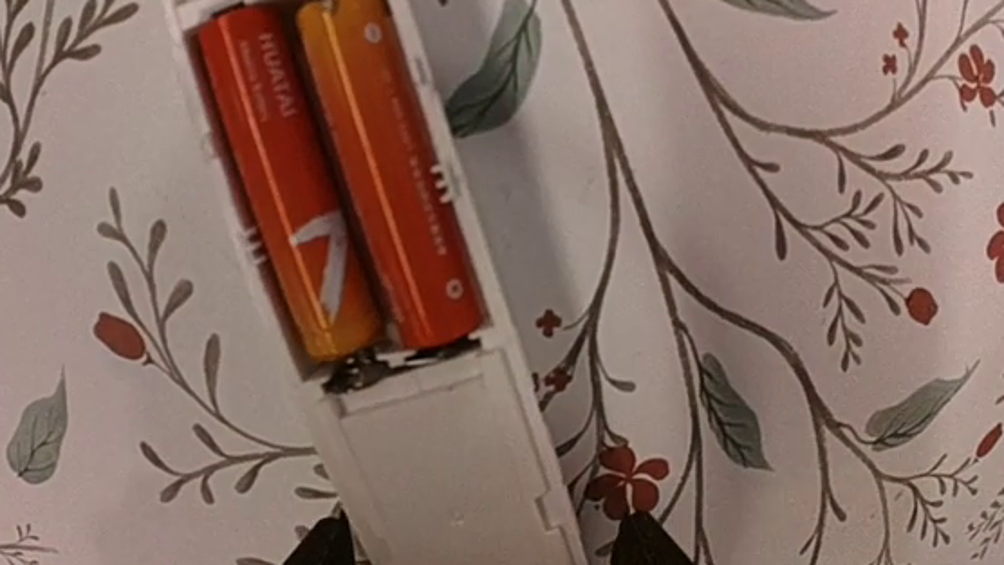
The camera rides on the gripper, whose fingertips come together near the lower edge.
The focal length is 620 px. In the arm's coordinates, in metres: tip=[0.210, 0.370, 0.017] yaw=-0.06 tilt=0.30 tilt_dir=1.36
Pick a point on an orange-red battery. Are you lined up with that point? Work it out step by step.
Orange-red battery: pixel (268, 123)
Going straight down, the gripper lands at: (481, 545)
Offset right in the image ≈ -0.023 m
Offset up in the image ≈ 0.069 m
Image right, in the arm's axes = (cos(yaw), sin(yaw)) = (cos(-0.06), sin(-0.06)) = (0.998, -0.060)
Image up, in the arm's axes = (-sin(yaw), cos(yaw)) = (0.060, 0.998)
Move = offset right × image right + offset up × image up = -0.023 × (0.998, -0.060) + 0.069 × (0.060, 0.998) = (-0.019, 0.070) m
Target = tip + move = (0.210, 0.370) + (-0.019, 0.070) = (0.191, 0.440) m
Length of the move = √((-0.019)² + 0.070²) = 0.073 m
Lined up (within 0.02 m)? 0.073 ≥ 0.02, so no
